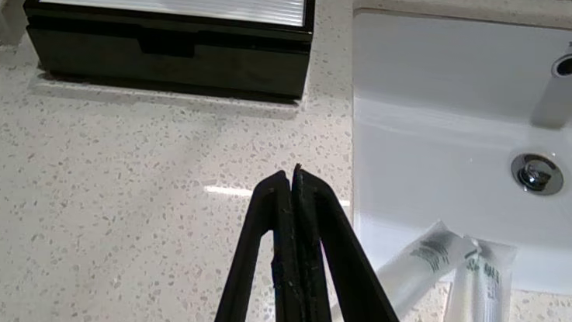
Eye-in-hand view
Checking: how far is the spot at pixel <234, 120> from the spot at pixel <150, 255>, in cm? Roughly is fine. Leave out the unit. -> 13
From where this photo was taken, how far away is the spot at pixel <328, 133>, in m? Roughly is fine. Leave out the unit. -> 0.41
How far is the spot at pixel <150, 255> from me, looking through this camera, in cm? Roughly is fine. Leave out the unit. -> 33
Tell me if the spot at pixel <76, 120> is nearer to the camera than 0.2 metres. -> No.
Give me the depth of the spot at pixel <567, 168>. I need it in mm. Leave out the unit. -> 593
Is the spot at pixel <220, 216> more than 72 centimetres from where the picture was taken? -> No.
